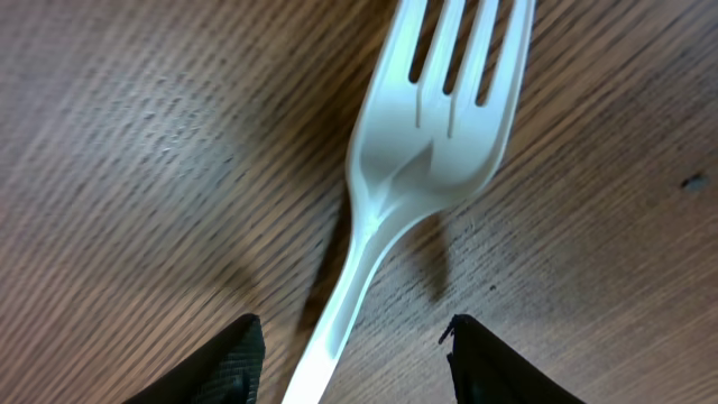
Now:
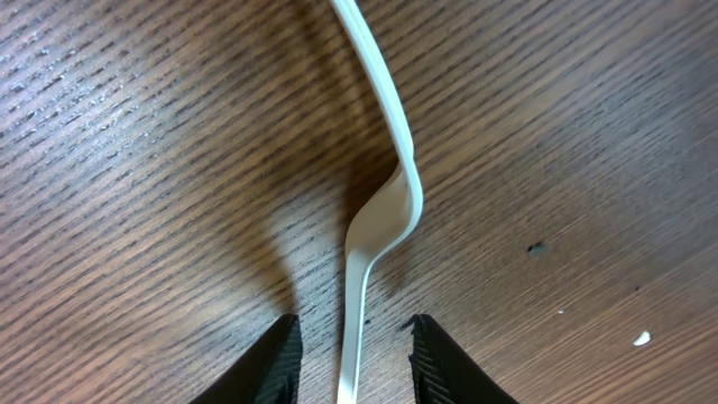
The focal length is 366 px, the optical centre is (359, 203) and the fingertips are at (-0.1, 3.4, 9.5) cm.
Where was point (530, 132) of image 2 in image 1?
[668, 42]
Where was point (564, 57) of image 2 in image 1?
out of view
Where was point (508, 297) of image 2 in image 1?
[661, 245]
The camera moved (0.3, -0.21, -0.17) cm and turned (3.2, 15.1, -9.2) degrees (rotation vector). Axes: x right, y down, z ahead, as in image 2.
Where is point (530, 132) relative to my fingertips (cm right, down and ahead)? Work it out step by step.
In image 1: (668, 42)
Lens distortion: small, but the point shifts too little to triangulate reliably
Estimated depth ~ 9.5 cm
Right of the camera = (x - centre x) * depth / focal length = (530 - 359) * 9.5 / 366 = 4.4 cm
Down from the camera = (y - centre y) * depth / focal length = (132 - 203) * 9.5 / 366 = -1.8 cm
Offset = (right, down, depth) - fingertips = (4.4, -1.8, 9.5) - (-0.1, 3.4, 9.5) = (4.5, -5.2, 0.0) cm
Would closing now pinch that exact spot? no
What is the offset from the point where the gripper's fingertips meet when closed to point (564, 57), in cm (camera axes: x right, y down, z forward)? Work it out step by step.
In image 1: out of view, so can't triangulate
Estimated depth ~ 8.8 cm
Right of the camera = (x - centre x) * depth / focal length = (564 - 359) * 8.8 / 366 = 4.9 cm
Down from the camera = (y - centre y) * depth / focal length = (57 - 203) * 8.8 / 366 = -3.5 cm
Offset = (right, down, depth) - fingertips = (4.9, -3.5, 8.8) - (-0.1, 3.4, 9.5) = (5.0, -6.9, -0.7) cm
Would closing now pinch that exact spot? no
